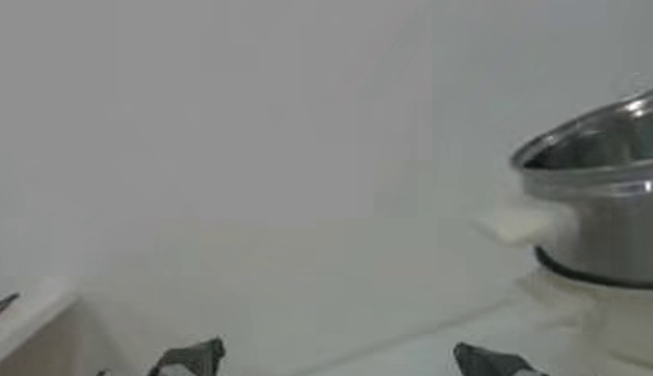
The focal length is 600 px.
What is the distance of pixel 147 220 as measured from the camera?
28.55 inches

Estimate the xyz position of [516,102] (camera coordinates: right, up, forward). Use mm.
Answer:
(223, 100, 707)

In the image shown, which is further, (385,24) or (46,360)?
(46,360)

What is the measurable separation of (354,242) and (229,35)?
0.935 ft

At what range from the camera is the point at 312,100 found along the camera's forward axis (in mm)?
705

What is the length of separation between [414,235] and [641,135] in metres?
0.283

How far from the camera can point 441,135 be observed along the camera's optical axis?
711 millimetres

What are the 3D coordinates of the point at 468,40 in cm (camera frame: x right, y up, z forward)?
(16.5, 16.9, 69.8)

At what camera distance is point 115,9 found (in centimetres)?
69.3

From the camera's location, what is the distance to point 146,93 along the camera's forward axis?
2.314 feet

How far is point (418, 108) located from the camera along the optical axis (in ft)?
2.319

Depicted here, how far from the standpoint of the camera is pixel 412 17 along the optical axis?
0.694 metres

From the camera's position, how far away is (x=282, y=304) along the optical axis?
736 mm

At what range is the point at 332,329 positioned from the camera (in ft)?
2.425

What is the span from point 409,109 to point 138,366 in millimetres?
465

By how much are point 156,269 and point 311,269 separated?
0.191m

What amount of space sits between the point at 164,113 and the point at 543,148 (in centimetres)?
43.1

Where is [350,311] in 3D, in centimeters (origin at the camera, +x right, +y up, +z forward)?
(3.0, -15.3, 73.6)

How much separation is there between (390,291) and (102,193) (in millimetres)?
372

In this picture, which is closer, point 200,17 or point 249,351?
point 200,17
